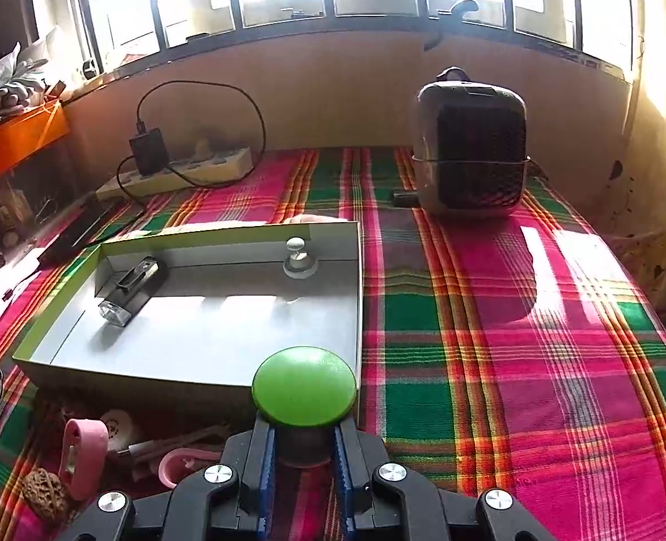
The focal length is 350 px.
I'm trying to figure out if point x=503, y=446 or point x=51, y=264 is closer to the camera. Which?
The nearer one is point x=503, y=446.
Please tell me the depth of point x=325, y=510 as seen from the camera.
About 130 millimeters.
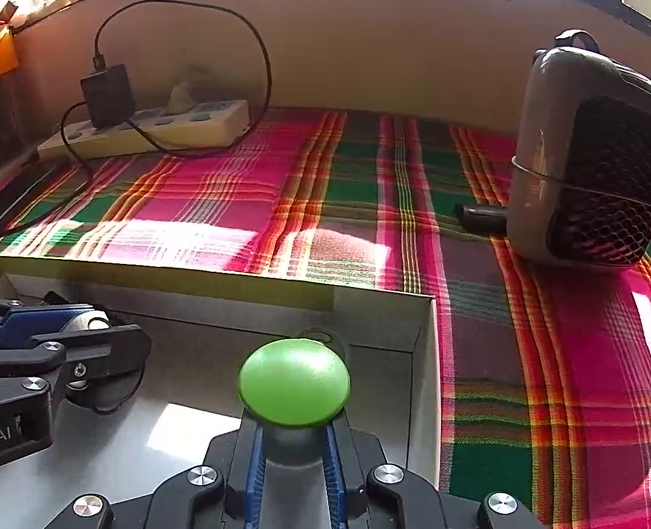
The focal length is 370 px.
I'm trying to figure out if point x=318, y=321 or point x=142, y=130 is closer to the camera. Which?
The nearer one is point x=318, y=321.
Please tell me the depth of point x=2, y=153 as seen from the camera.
About 388 millimeters.
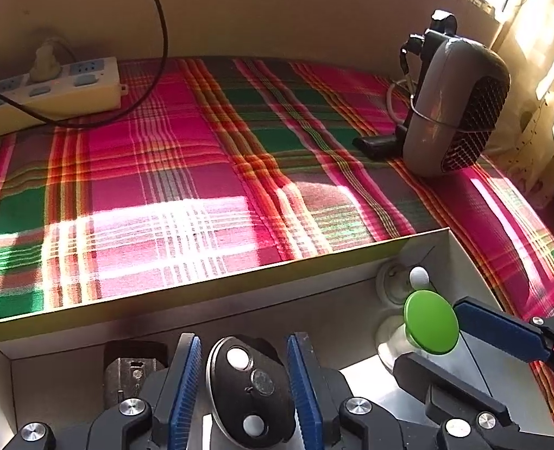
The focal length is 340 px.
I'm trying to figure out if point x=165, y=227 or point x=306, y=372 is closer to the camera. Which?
The nearer one is point x=306, y=372.
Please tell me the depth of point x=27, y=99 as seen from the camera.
About 203 millimeters.
